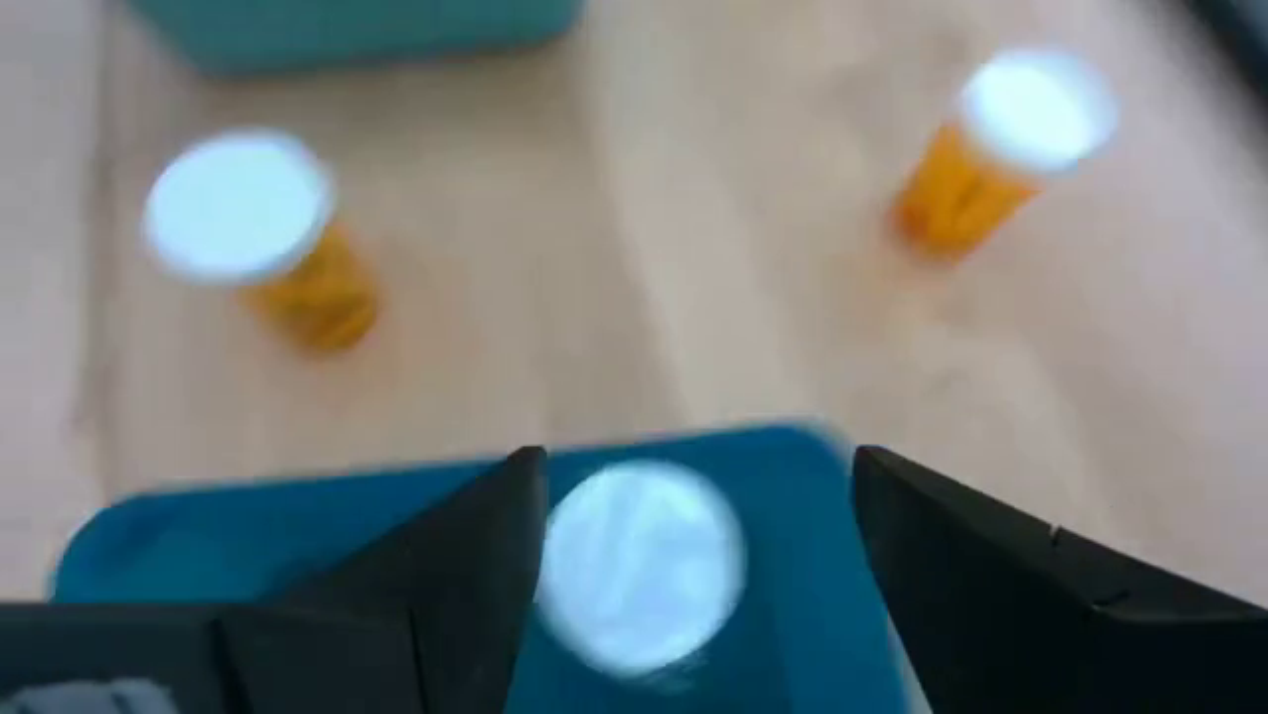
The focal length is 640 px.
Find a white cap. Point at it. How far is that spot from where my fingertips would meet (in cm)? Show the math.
Where the fingertips would meet: at (698, 469), depth: about 10.9 cm
White cap: at (638, 560), depth: about 14.4 cm
Ahead = object depth - fingertip depth = 14.4 - 10.9 = 3.5 cm
Right of the fingertips: about -1.0 cm
Down from the fingertips: about 2.6 cm
Total distance = sqrt(ahead^2 + right^2 + down^2) = sqrt(3.5^2 + (-1.0)^2 + 2.6^2) = 4.5 cm
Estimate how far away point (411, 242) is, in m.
0.244
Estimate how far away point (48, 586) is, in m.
0.195
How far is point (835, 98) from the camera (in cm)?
28.2
